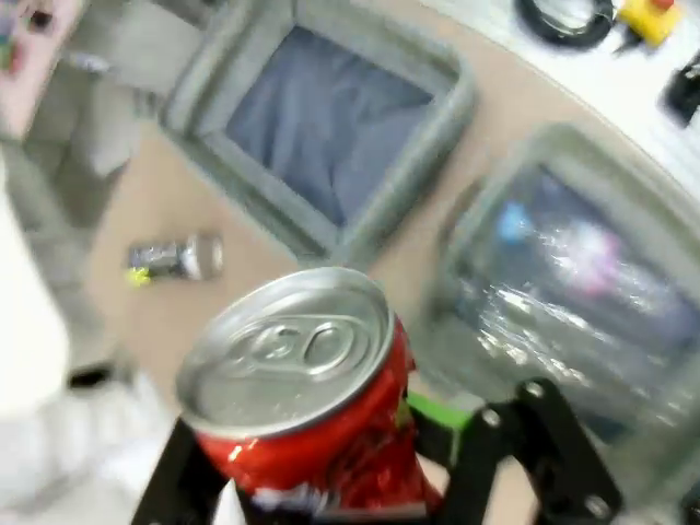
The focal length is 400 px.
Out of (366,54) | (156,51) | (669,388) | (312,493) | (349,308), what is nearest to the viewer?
(312,493)

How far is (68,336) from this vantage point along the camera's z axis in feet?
2.056

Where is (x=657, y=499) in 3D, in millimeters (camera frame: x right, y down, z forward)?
(271, 203, 227)

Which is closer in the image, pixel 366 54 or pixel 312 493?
pixel 312 493

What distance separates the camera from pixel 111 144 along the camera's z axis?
4.964ft

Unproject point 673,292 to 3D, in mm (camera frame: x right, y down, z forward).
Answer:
(303, 23, 284)

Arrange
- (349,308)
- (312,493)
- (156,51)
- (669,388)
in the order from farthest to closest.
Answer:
(156,51) → (669,388) → (349,308) → (312,493)

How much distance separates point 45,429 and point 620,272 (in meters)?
0.707

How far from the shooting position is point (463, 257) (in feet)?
1.013

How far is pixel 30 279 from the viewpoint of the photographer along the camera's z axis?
0.691 metres

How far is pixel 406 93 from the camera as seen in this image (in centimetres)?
36.7

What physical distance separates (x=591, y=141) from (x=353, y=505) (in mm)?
264

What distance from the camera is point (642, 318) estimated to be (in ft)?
0.978

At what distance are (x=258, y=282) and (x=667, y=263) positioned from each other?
1.399 ft

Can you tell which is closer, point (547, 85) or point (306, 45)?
point (547, 85)

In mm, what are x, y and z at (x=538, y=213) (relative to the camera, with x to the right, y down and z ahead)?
(170, -49, 328)

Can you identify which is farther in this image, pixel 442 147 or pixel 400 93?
pixel 400 93

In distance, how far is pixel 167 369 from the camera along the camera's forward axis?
1.675ft

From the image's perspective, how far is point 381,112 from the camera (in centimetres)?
37.7

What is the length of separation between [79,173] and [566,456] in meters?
2.135

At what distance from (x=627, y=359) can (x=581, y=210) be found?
148 millimetres

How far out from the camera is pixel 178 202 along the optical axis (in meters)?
0.488

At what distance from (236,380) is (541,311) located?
31.2 cm
